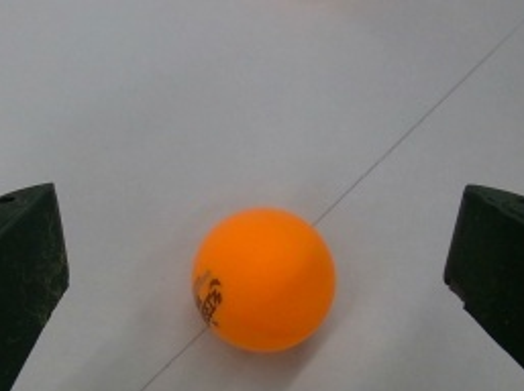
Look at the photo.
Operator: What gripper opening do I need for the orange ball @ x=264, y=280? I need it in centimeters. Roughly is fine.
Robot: approx. 4 centimeters
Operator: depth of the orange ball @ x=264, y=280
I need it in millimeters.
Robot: approx. 105 millimeters
